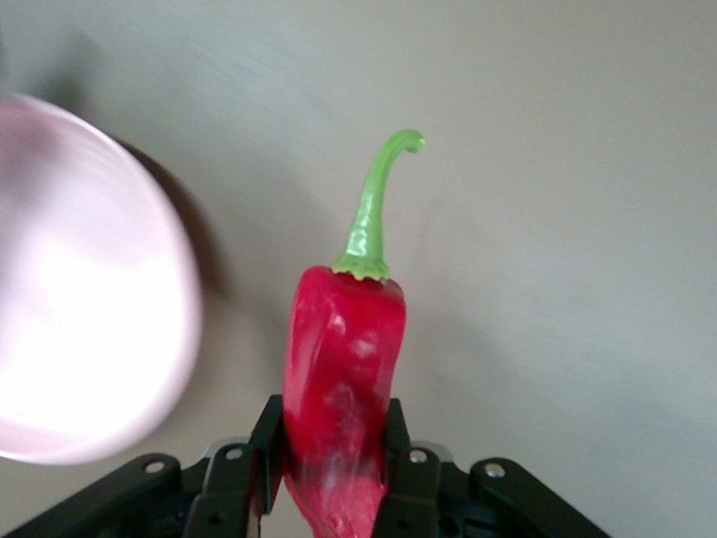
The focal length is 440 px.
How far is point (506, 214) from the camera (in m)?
0.231
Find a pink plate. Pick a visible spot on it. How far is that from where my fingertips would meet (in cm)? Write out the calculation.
Where the fingertips would meet: at (334, 438), depth ≈ 16.4 cm
Pink plate: at (101, 297), depth ≈ 24.9 cm
Forward = object depth - fingertip depth = 24.9 - 16.4 = 8.5 cm
Right of the fingertips ≈ -14.0 cm
Down from the fingertips ≈ -4.9 cm
Straight-line distance = sqrt(forward^2 + right^2 + down^2) = sqrt(8.5^2 + (-14.0)^2 + (-4.9)^2) = 17.1 cm
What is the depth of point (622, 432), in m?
0.242
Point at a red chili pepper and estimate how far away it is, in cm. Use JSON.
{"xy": [347, 325], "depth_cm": 12.0}
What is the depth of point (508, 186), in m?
0.229
